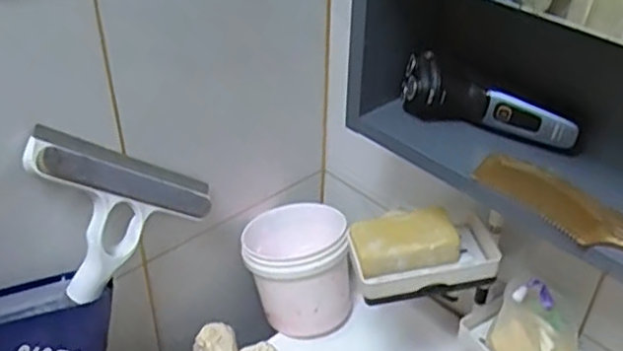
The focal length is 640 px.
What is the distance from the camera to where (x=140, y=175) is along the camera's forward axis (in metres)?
0.61

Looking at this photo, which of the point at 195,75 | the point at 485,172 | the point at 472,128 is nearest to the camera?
the point at 485,172

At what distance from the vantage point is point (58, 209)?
600 mm

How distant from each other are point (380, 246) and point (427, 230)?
49mm

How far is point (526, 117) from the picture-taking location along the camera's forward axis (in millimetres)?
524

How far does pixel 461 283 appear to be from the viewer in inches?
22.70

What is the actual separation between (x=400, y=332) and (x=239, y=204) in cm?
24.4

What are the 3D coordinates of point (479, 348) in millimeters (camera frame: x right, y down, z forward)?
(161, 166, 615)

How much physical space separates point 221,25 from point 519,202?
0.33 metres

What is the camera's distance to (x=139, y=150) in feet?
2.04

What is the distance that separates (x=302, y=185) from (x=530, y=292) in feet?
1.06

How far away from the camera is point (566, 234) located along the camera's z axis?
1.473 feet

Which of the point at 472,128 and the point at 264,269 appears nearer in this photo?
the point at 472,128

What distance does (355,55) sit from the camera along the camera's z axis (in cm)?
54.6

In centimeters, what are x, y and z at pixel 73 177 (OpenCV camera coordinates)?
(-20.4, 0.2, 55.0)

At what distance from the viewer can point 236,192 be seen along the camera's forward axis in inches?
29.27

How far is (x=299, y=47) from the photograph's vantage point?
0.71m

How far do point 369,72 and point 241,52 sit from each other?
0.552 ft

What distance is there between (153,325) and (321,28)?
1.230 feet

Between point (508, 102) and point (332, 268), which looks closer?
point (508, 102)

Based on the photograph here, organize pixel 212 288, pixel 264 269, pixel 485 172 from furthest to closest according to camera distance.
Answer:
pixel 212 288 → pixel 264 269 → pixel 485 172

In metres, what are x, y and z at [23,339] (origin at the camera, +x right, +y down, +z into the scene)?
(-0.241, 0.137, 0.535)

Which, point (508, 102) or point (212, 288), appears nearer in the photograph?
point (508, 102)
